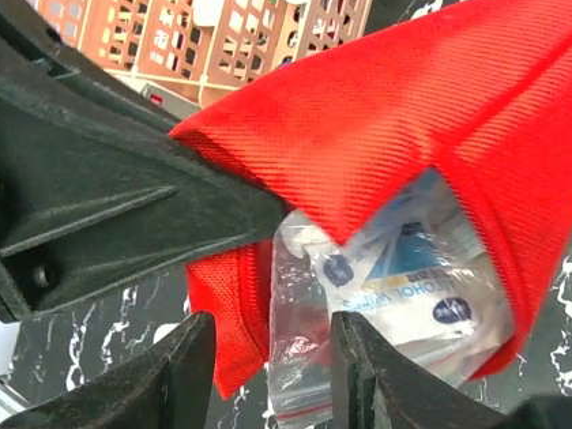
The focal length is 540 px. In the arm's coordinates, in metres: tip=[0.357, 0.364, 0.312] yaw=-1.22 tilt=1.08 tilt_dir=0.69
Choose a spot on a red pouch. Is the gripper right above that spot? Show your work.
Red pouch: at (500, 90)
Going straight down, the gripper lands at: (316, 319)
Gap right in the image ≈ 0.063 m
Gap up in the image ≈ 0.053 m
Image right, in the arm's axes = (cos(yaw), sin(yaw)) = (cos(-1.22), sin(-1.22)) = (0.344, -0.939)
Image up, in the arm's axes = (-sin(yaw), cos(yaw)) = (0.939, 0.344)
Move = gap right × image right + gap up × image up = 0.063 × (0.344, -0.939) + 0.053 × (0.939, 0.344) = (0.071, -0.041) m
Goal = tip + move = (0.357, 0.364) + (0.071, -0.041) = (0.428, 0.323) m
Length of the move = √(0.071² + (-0.041)²) = 0.082 m
Lined up (within 0.02 m)? 0.082 ≥ 0.02, so no
